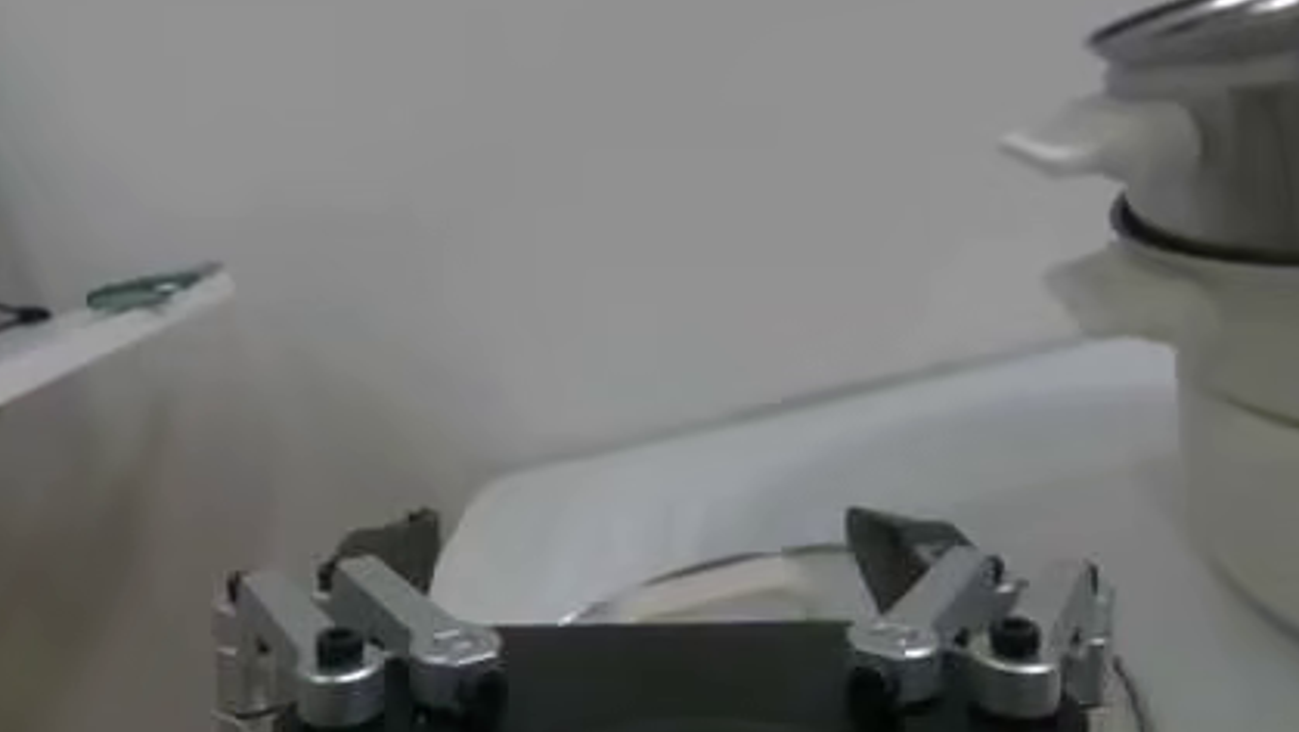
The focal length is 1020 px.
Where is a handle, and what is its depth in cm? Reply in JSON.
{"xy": [1111, 138], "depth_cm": 33.5}
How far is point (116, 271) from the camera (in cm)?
79.8
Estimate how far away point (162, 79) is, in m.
0.758
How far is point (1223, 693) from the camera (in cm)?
34.5
